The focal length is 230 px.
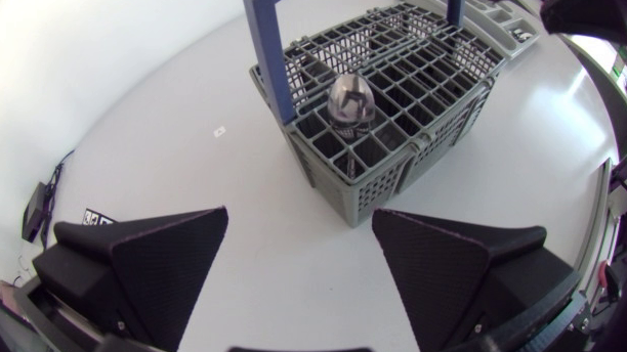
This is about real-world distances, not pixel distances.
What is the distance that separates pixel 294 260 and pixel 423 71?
8.46 inches

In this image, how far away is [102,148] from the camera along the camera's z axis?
1.244ft

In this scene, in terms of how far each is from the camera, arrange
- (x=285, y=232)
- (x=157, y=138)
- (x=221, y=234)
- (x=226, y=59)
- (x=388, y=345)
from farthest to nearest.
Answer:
(x=226, y=59) → (x=157, y=138) → (x=285, y=232) → (x=388, y=345) → (x=221, y=234)

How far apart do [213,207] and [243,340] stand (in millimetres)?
164

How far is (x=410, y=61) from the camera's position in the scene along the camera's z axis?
0.173 meters

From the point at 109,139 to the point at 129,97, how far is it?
0.449 feet

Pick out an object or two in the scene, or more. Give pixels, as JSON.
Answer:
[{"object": "metal spoon", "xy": [351, 99]}]

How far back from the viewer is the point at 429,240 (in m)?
0.066

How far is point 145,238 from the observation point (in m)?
0.049

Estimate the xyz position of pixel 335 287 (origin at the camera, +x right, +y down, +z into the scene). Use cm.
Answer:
(2.3, 10.9, 20.9)

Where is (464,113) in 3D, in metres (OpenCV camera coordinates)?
(0.140, -0.054, 0.175)

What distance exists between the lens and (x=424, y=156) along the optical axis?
0.188 metres

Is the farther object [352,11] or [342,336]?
[352,11]

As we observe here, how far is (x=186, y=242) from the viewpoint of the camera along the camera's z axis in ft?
0.224

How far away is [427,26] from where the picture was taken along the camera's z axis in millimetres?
184

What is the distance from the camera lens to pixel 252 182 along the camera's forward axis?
0.900 ft

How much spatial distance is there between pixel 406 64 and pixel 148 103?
51.1 cm

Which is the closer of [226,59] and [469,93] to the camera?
[469,93]
